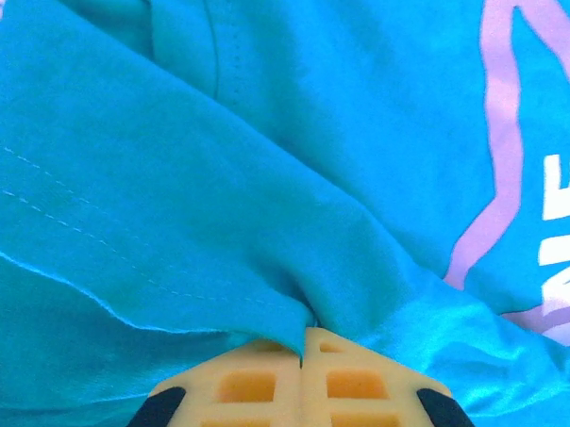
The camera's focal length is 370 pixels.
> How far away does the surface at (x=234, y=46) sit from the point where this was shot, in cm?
9.4 cm
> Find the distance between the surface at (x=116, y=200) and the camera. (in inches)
3.5 in
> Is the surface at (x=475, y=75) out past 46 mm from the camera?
Yes
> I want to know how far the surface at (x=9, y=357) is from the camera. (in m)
0.094 m
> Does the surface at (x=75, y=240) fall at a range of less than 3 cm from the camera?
No
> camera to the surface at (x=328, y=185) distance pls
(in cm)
9.7 cm
